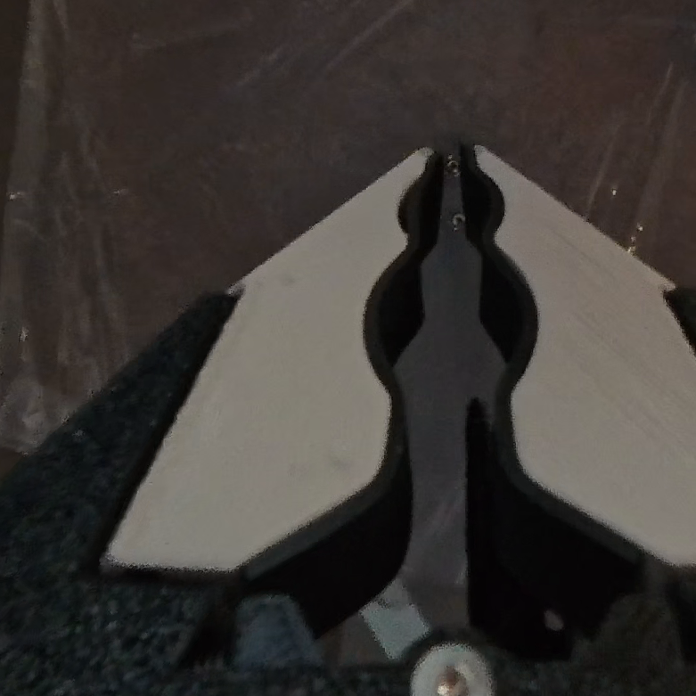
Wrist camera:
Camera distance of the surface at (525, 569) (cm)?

7.8 cm

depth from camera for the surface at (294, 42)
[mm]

147 mm

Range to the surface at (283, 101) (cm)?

15.1 cm

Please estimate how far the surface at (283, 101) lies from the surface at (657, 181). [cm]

8.4 cm

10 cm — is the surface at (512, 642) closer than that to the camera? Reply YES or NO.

NO

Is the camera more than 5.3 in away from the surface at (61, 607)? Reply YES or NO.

NO

